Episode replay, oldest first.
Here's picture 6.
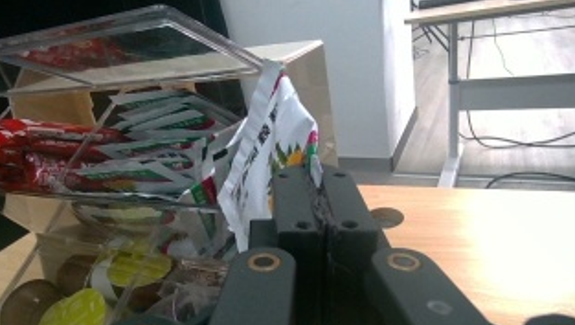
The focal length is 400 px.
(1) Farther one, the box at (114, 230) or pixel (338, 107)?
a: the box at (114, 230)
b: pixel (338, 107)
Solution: b
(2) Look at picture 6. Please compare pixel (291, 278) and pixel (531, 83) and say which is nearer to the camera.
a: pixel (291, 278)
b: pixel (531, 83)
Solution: a
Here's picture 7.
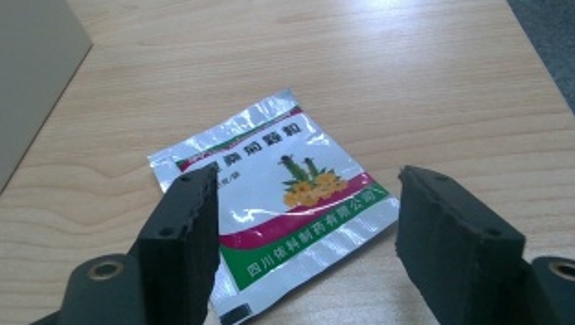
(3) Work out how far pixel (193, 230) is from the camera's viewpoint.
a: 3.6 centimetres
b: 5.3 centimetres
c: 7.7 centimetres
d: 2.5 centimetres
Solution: c
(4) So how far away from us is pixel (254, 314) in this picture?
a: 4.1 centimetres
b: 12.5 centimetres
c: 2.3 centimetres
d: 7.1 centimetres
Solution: b
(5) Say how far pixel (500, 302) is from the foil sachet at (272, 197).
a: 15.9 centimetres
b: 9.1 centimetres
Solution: b
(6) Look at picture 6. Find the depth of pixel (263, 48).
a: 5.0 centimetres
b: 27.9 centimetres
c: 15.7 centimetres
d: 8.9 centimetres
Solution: b
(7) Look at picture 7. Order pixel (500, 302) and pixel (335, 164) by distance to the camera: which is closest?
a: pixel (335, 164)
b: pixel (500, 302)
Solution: b
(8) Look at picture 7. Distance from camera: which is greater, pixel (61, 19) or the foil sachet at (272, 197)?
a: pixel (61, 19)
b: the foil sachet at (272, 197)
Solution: a
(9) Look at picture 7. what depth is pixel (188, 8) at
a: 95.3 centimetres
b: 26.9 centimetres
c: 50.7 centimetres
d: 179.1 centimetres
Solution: b
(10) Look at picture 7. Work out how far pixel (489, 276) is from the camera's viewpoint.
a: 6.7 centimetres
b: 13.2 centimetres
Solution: a
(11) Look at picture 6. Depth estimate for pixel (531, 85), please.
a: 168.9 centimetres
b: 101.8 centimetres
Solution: a
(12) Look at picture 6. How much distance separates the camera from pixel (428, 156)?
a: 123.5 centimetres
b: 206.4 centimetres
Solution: b
